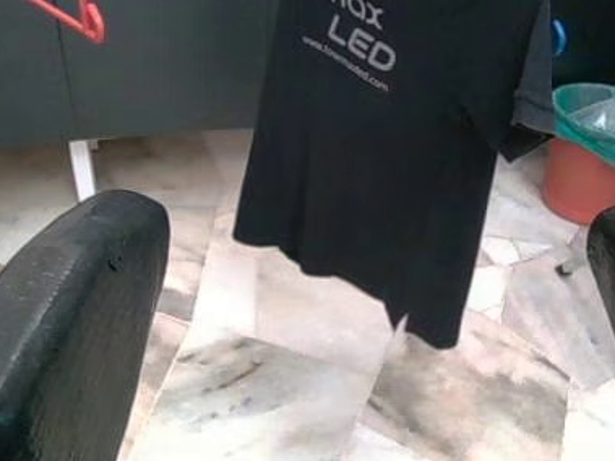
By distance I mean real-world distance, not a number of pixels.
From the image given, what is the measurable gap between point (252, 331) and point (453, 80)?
64.6cm

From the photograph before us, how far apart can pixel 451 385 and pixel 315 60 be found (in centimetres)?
58.0

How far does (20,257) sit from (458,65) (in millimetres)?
635

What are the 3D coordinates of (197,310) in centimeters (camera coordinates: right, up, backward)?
(-19.9, -14.3, -120.0)

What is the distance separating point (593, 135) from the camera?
129.6cm

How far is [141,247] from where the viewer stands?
0.091 meters

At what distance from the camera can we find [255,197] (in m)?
1.021

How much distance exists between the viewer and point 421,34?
681mm

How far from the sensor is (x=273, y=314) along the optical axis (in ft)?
3.930

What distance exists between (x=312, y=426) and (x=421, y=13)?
2.098 feet

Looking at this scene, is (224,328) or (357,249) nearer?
(357,249)

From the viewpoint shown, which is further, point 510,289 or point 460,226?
point 510,289

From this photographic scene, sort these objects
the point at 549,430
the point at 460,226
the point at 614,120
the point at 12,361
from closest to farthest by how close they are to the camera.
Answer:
the point at 12,361 < the point at 460,226 < the point at 549,430 < the point at 614,120

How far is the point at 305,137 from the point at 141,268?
2.706ft

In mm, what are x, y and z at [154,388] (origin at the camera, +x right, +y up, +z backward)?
(-242, -249, -1062)

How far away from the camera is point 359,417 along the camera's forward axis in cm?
103.1

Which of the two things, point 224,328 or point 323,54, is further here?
point 224,328

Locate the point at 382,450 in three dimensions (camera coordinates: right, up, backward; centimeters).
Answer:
(11.1, -32.5, -98.7)

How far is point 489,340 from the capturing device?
1160mm

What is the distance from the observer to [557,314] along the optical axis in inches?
47.81

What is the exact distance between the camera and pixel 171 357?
1.112m

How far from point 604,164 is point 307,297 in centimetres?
67.2

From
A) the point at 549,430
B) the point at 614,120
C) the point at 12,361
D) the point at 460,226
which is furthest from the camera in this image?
the point at 614,120
